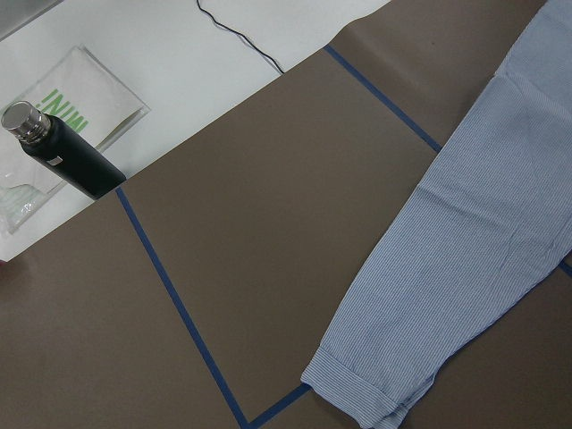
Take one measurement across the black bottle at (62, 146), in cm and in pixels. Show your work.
Physical span ≈ 6.6 cm
Edges: (46, 166), (75, 132)
Span in pixels = √((75 − 46)² + (166 − 132)²) = 45 px
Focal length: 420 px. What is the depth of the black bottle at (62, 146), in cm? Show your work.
Depth = focal length × physical span ÷ span in pixels = 420 × 6.6 ÷ 45 = 61.6 cm
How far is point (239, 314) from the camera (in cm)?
52.6
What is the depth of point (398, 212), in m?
0.538
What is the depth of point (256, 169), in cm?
60.6
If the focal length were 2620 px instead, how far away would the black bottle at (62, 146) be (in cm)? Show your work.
Depth = focal length × physical span ÷ span in pixels = 2620 × 6.6 ÷ 45 = 384.3 cm
